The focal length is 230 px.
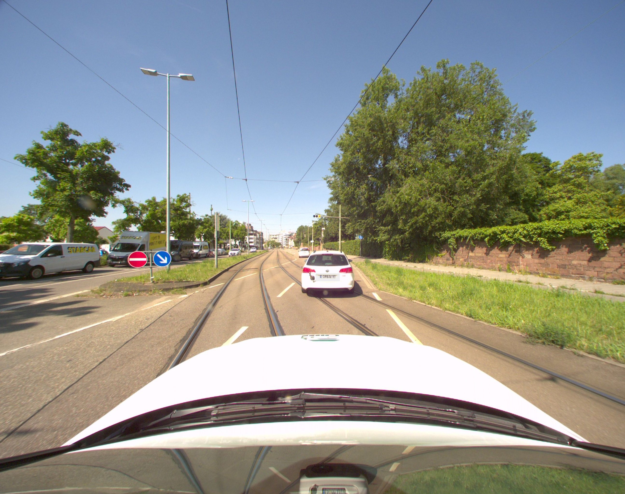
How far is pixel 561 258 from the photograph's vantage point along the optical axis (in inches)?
409

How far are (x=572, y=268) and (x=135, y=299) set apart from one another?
54.8ft

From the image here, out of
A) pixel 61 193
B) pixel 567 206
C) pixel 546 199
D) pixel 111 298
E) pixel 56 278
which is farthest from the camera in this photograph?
pixel 546 199

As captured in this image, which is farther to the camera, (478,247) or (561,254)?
(478,247)

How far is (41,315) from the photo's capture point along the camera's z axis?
544 cm

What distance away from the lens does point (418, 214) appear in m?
18.1

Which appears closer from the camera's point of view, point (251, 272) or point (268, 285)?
point (268, 285)

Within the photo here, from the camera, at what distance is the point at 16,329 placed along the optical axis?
450cm

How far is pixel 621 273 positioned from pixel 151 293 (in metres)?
16.9

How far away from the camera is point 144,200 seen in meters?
24.8

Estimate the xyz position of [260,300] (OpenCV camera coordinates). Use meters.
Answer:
(-1.67, 1.62, 6.94)

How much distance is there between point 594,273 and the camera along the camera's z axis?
9.32m

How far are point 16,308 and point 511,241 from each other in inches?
756

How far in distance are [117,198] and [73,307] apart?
22.7m

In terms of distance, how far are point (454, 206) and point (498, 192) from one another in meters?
3.87

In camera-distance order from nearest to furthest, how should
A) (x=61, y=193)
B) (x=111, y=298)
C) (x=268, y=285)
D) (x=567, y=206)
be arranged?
1. (x=111, y=298)
2. (x=268, y=285)
3. (x=61, y=193)
4. (x=567, y=206)

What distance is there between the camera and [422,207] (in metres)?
17.8

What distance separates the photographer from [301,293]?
7.37 meters

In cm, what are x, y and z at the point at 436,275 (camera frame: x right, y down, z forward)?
(528, 132, 1035)

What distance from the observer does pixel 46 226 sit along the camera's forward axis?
4305 cm

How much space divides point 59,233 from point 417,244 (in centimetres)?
6559

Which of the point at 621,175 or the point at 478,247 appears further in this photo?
the point at 621,175

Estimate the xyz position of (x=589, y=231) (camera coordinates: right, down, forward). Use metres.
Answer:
(10.81, -0.57, 9.26)
